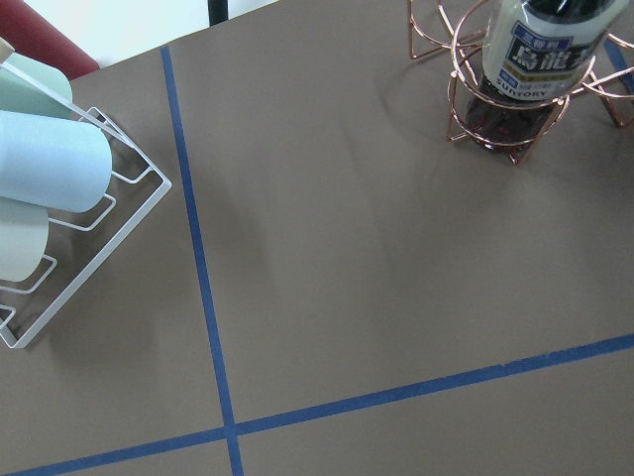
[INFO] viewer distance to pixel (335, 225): 16.2 in.
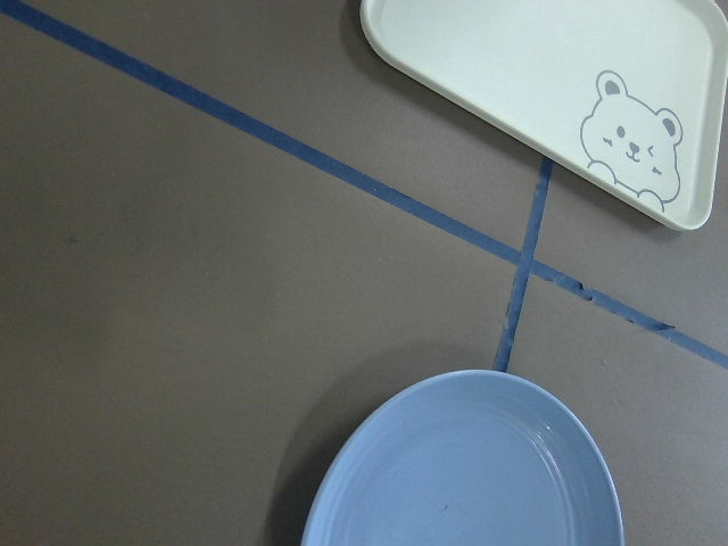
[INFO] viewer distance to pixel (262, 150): 11.6 in.
